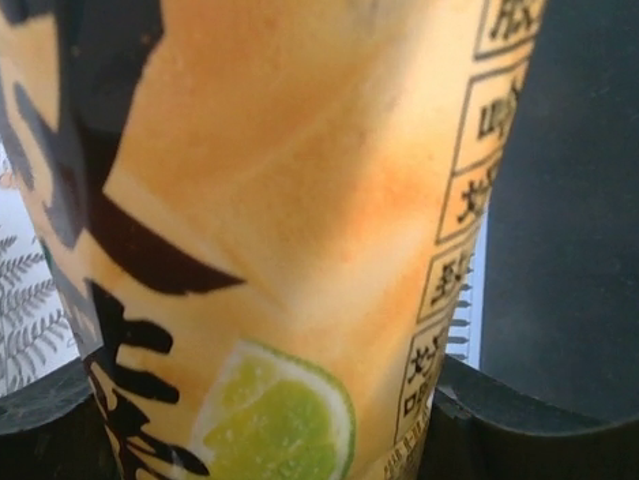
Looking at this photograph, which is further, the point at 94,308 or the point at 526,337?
the point at 526,337

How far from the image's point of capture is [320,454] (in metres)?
0.068

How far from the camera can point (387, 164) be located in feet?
0.162

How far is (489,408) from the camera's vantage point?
8.1 cm

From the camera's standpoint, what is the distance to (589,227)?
1.234 feet

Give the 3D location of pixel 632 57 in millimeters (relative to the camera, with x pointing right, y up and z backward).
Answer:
(216, 126, -390)

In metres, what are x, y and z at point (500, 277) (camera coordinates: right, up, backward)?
(0.118, -0.025, -0.361)

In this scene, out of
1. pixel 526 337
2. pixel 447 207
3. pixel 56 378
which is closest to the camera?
pixel 447 207

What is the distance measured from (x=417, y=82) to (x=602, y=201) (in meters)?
0.380

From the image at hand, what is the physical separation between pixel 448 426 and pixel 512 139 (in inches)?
12.70

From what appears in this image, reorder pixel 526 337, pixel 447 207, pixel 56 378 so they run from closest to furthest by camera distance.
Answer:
pixel 447 207, pixel 56 378, pixel 526 337

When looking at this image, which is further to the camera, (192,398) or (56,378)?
(56,378)

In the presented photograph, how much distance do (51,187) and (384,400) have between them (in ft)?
0.154

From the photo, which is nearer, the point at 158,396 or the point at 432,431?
the point at 158,396

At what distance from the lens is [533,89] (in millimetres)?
374

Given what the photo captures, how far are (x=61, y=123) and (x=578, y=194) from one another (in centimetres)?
38.4

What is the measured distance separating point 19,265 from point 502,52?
0.318 metres

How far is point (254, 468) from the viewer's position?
67 mm

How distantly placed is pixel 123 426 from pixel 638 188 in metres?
0.402

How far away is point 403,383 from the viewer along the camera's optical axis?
69 millimetres

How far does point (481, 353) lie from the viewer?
356mm

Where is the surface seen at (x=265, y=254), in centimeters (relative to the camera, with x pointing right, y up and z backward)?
(-0.5, -0.1, -5.1)

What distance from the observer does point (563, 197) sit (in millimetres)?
374
